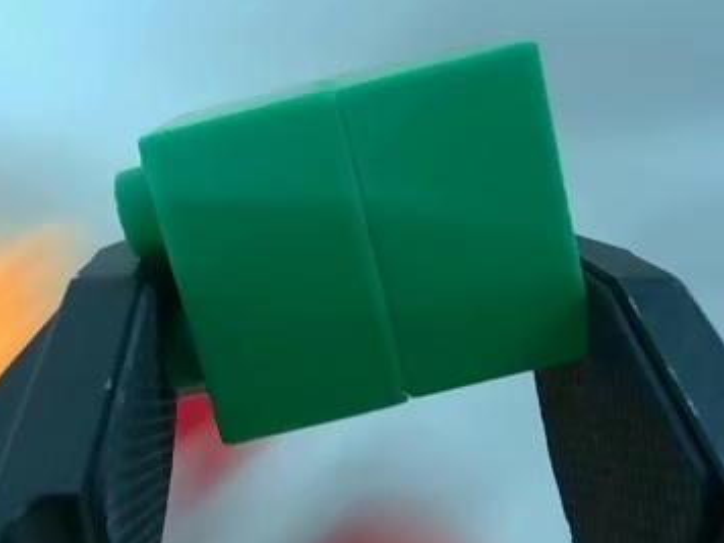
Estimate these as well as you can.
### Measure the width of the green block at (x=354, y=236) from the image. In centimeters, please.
Approximately 3.9 centimeters

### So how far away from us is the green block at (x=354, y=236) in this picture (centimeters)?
Approximately 7.9 centimeters

